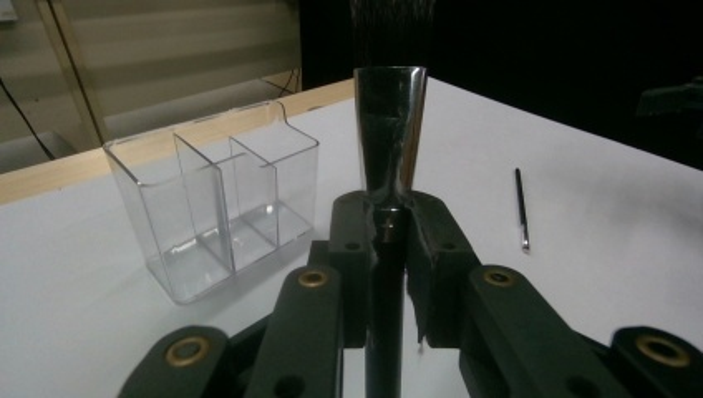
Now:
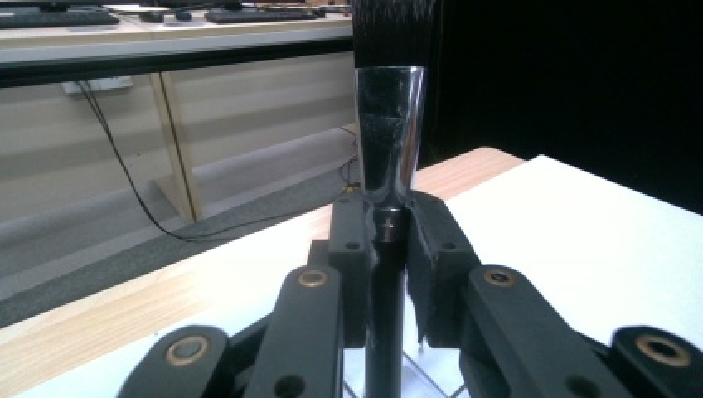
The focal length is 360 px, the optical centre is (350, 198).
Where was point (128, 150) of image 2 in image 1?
[23, 94]
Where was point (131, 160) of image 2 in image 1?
[29, 106]
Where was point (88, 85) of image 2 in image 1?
out of view
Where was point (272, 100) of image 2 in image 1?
[187, 45]
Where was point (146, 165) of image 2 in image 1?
[48, 112]
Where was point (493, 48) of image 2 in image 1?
out of view
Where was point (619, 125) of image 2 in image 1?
[501, 62]
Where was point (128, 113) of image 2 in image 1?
[17, 52]
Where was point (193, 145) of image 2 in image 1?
[100, 92]
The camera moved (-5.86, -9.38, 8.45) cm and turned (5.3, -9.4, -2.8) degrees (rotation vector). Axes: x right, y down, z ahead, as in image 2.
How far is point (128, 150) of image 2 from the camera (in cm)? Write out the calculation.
Same point in image 1: (23, 94)
Lens distortion: small
Corrected for the turn = (23, 94) rotated by (-5.3, 9.4, 2.8) degrees = (127, 127)
Disparity in y = 127 - 150 = -23 px
Pixels from centre = 127 - 198 = -71 px
Depth = (focal length × move down - pixels from centre × move ahead) / disparity = (360 × (-9.38) - (-71) × 8.45) / (-23) = (-3376.8 - (-599.95)) / (-23) = -2776.85 / (-23) = 120.7 cm
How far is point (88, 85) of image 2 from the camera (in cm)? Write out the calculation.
Same point in image 1: out of view, so can't triangulate
Estimated depth ≈ 103.3 cm
